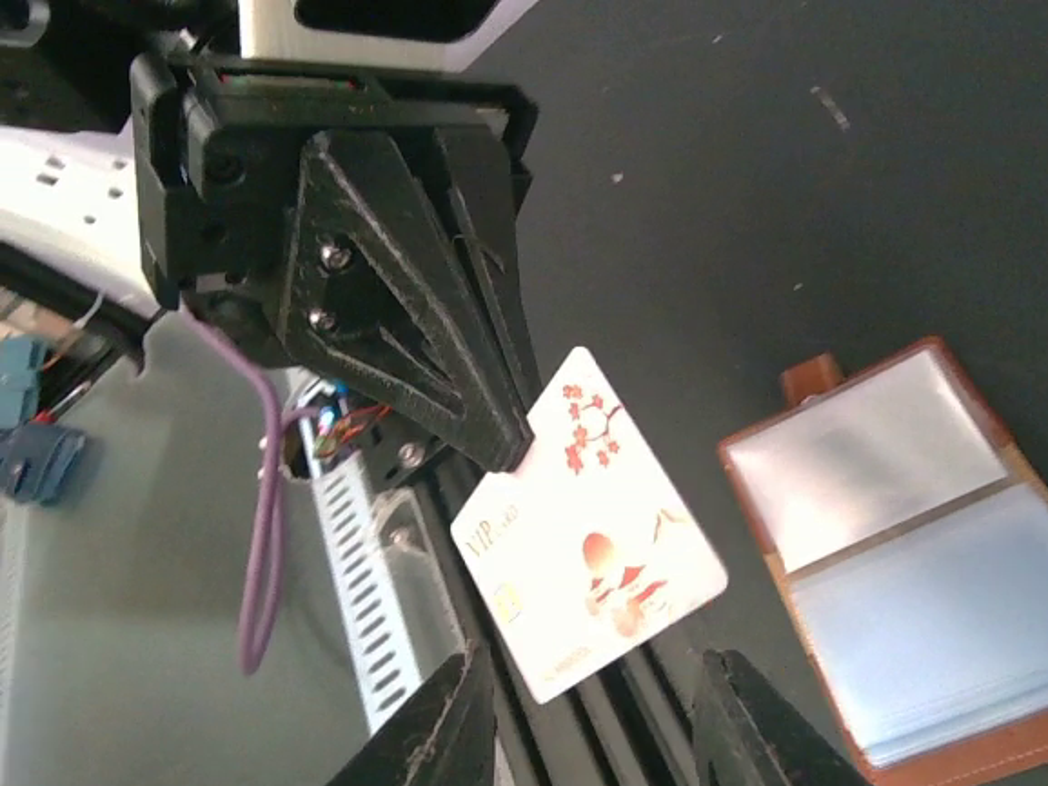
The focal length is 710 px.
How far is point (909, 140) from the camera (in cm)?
34.9
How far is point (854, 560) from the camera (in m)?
0.28
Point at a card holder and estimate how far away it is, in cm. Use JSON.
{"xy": [890, 472], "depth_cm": 27.9}
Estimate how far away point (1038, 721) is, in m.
0.23
